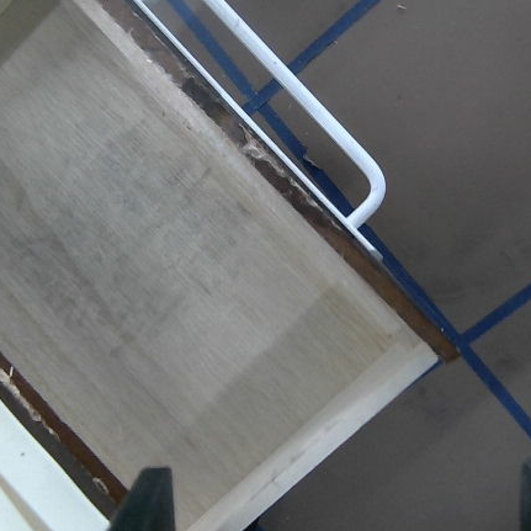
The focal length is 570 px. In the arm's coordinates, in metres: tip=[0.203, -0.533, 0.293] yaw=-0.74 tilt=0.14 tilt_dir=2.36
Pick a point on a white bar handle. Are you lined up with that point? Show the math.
White bar handle: at (271, 63)
Going straight down, the gripper lands at: (366, 336)
Gap right in the image ≈ -0.044 m
Gap up in the image ≈ 0.149 m
Image right, in the arm's axes = (cos(yaw), sin(yaw)) = (cos(-0.74), sin(-0.74)) = (0.738, -0.674)
Image up, in the arm's axes = (-sin(yaw), cos(yaw)) = (0.674, 0.738)
Move = gap right × image right + gap up × image up = -0.044 × (0.738, -0.674) + 0.149 × (0.674, 0.738) = (0.068, 0.140) m
Target = tip + move = (0.203, -0.533) + (0.068, 0.140) = (0.271, -0.393) m
Length of the move = √(0.068² + 0.140²) = 0.156 m
Lined up (within 0.02 m)? 0.156 ≥ 0.02, so no
